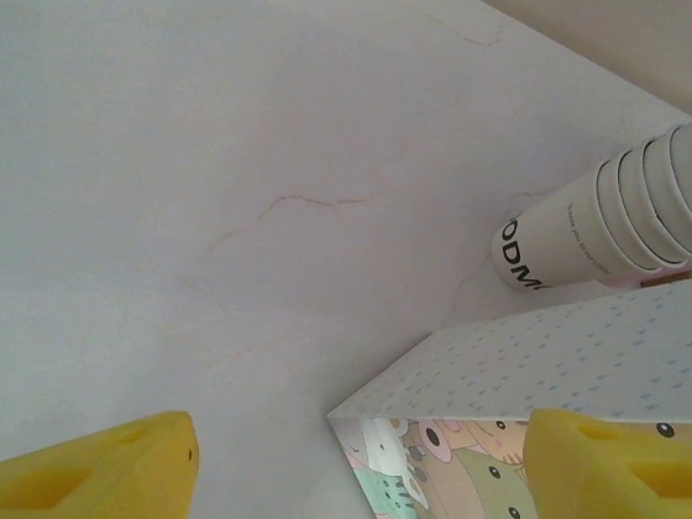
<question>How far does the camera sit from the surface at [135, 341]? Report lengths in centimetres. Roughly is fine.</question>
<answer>About 26 cm</answer>
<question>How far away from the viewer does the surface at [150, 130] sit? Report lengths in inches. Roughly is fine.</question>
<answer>About 12 in</answer>
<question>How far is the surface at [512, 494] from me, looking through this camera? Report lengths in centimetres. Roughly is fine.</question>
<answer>About 19 cm</answer>
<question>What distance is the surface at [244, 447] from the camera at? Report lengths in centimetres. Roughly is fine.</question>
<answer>About 27 cm</answer>
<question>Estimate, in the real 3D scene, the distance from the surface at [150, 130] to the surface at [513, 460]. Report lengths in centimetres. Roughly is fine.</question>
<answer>About 27 cm</answer>
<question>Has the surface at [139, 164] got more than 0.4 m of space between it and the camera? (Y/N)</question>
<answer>N</answer>
